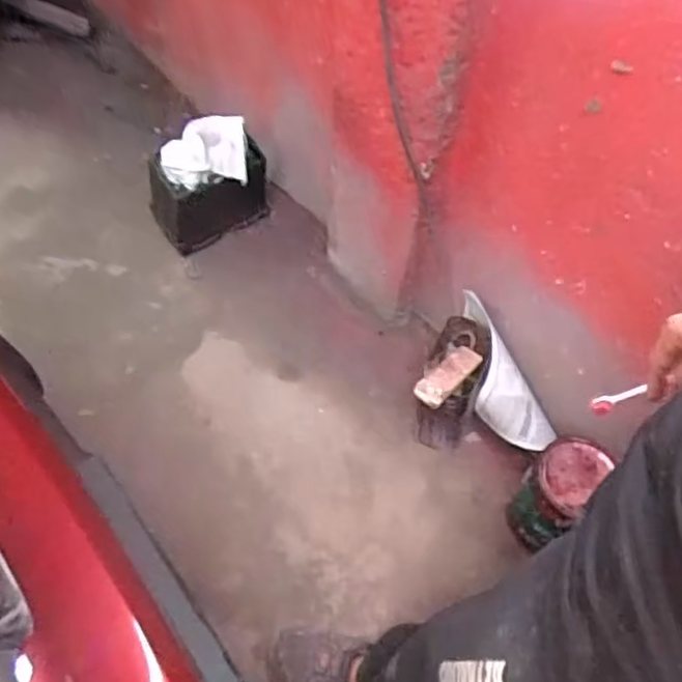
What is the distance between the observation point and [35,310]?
1.566m

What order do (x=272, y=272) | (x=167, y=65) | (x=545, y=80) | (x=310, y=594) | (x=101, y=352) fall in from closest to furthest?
(x=545, y=80), (x=310, y=594), (x=101, y=352), (x=272, y=272), (x=167, y=65)

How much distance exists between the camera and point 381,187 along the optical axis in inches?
48.28

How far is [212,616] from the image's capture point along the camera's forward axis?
3.870ft

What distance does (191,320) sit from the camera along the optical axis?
1.503 meters

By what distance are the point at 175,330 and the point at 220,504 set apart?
41.7 centimetres

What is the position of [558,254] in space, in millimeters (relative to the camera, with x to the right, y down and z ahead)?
(353, -141, 1080)

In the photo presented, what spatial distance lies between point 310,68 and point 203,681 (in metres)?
1.093

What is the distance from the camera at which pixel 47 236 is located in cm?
157.6

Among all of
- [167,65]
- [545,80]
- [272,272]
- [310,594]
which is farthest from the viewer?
[167,65]

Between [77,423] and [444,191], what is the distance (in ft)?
2.820

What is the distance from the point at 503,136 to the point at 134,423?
0.896 m

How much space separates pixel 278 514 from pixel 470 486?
0.390 m

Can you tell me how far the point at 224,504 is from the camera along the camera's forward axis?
4.232 feet

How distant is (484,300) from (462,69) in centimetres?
45.4

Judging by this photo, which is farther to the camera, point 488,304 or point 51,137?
point 51,137

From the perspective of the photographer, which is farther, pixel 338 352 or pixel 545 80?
pixel 338 352

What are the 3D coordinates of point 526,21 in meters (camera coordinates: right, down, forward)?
(0.243, -0.421, 0.873)

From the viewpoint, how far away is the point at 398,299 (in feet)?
4.594

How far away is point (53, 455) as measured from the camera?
748 millimetres

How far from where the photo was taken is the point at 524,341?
1.281 meters

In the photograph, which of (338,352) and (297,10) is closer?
(297,10)

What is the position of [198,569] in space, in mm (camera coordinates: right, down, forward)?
(-260, 417, 1212)
